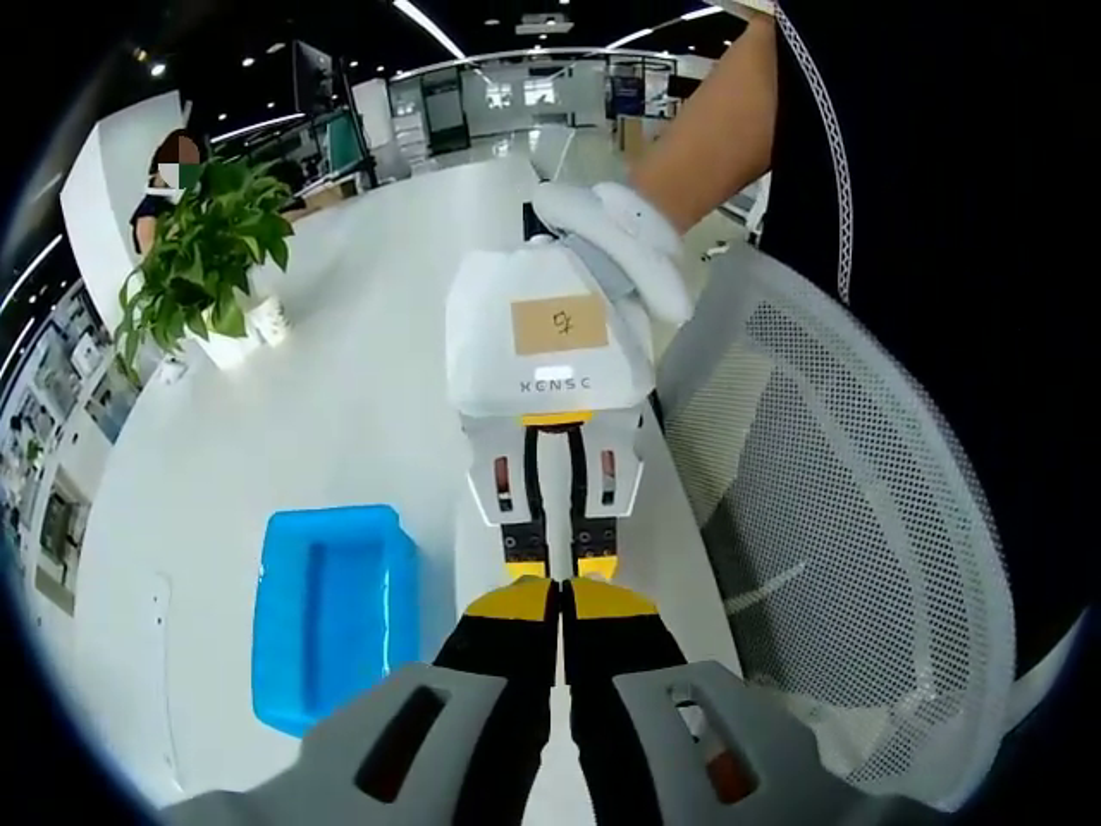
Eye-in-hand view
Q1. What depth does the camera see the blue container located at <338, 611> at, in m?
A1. 0.210 m.

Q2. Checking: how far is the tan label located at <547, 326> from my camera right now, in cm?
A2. 11.5 cm.

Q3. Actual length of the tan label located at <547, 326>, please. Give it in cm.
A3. 3.0 cm.

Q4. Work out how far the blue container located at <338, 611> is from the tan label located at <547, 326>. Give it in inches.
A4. 10.2 in.

